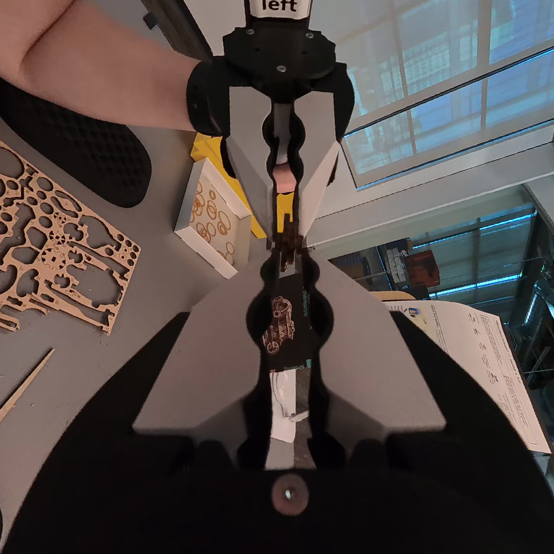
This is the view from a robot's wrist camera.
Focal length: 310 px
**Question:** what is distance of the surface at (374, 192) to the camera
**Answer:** Roughly 362.9 centimeters.

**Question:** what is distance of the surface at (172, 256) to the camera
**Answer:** Roughly 50.5 centimeters.

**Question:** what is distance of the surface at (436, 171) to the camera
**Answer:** Roughly 333.8 centimeters.

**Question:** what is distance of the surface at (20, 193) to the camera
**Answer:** Roughly 32.9 centimeters.

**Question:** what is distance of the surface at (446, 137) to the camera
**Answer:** Roughly 313.3 centimeters.

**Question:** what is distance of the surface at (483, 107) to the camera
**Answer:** Roughly 288.1 centimeters.

